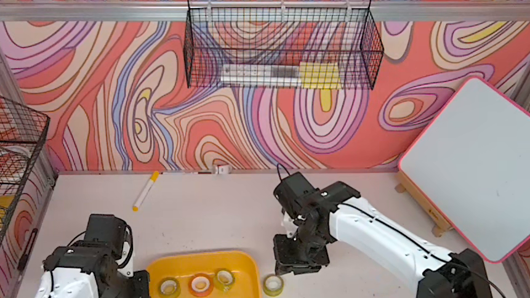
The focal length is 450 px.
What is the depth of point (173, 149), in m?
1.21
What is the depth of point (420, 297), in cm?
55.0
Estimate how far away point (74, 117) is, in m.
1.13
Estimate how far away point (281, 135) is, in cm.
118.7
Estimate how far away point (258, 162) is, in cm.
124.7
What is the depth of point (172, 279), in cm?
100.0
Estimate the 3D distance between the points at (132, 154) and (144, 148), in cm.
4.3
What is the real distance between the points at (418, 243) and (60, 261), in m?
0.47
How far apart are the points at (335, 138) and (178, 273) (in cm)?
54.0
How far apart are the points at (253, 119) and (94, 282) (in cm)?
68.3
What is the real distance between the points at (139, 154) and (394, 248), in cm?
81.7
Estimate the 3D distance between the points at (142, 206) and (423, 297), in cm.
78.3
